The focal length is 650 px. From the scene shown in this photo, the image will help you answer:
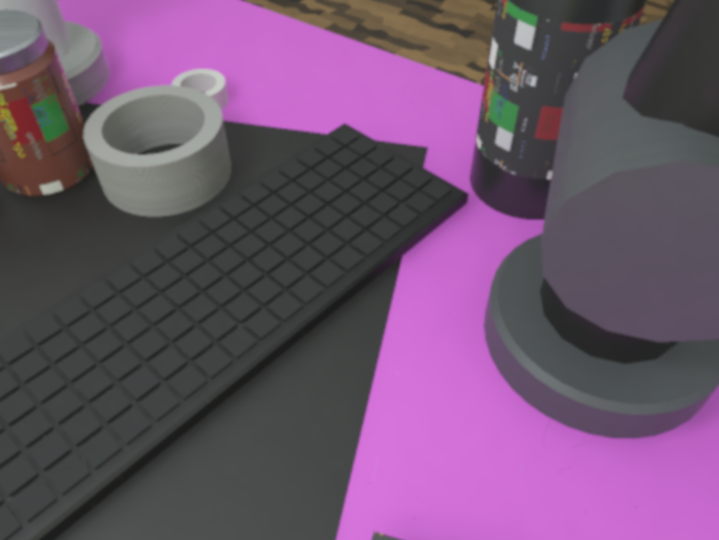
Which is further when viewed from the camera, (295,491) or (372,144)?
(372,144)

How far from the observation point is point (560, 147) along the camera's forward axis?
0.324 meters

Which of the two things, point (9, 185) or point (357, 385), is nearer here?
point (357, 385)

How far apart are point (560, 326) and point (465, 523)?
0.120m

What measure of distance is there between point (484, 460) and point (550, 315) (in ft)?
0.298

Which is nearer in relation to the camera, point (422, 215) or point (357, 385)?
point (357, 385)

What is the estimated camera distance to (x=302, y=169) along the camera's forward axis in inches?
19.73

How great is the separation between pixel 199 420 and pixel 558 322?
0.213 m

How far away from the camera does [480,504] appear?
346 mm

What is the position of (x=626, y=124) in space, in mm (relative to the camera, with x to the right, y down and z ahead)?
(112, -61, 273)

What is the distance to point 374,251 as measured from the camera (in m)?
0.447

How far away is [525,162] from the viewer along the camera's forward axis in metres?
0.453

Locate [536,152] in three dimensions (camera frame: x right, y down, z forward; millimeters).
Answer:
(120, -80, 444)

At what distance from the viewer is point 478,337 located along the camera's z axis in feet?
1.371

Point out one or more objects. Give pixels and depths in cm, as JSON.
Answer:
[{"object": "jar", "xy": [16, 100], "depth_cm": 44.1}, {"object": "keyboard", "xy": [145, 357], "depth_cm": 38.7}]

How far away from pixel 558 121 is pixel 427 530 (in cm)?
26.3

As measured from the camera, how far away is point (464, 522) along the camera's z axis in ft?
1.115

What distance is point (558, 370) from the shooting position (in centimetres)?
36.0
